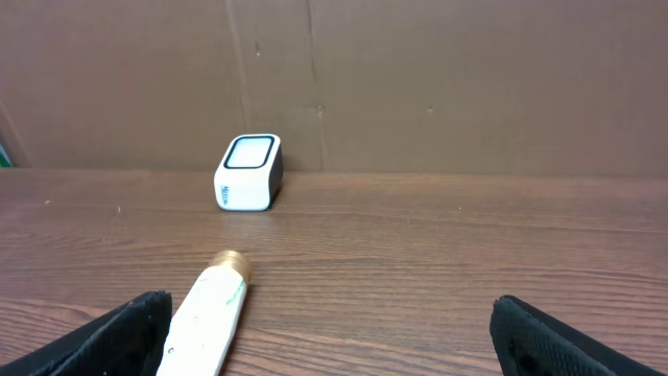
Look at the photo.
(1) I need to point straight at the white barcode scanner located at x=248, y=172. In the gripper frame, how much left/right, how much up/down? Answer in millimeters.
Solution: It's 130 millimeters to the left and 127 millimeters down in the gripper's frame.
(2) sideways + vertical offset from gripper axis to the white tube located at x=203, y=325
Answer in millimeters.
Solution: The alignment correction needed for the white tube located at x=203, y=325 in gripper coordinates is 111 millimeters to the left and 158 millimeters down.
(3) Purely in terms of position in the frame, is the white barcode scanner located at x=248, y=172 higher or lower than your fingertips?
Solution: In the frame, the white barcode scanner located at x=248, y=172 appears higher than the fingertips.
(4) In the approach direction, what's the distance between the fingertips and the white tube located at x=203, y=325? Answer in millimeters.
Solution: Around 141 millimeters forward.
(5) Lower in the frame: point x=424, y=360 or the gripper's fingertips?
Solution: In the frame, point x=424, y=360 appears lower than the gripper's fingertips.
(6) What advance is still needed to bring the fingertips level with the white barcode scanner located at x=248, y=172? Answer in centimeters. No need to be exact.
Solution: Roughly 41 centimeters ahead of the tips.
